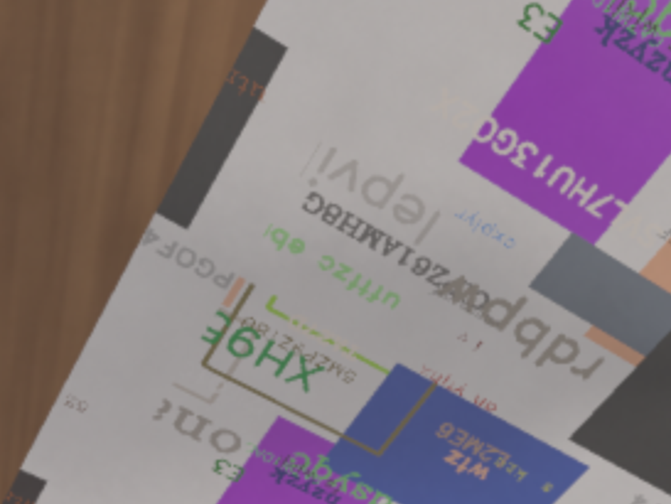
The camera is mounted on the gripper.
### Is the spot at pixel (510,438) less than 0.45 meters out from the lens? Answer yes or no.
Yes

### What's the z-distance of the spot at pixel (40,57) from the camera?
Approximately 16.5 centimeters

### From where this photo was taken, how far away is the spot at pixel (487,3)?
Approximately 14.7 centimeters

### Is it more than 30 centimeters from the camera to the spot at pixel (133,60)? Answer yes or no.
No

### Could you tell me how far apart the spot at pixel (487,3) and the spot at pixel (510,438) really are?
Approximately 9.4 centimeters

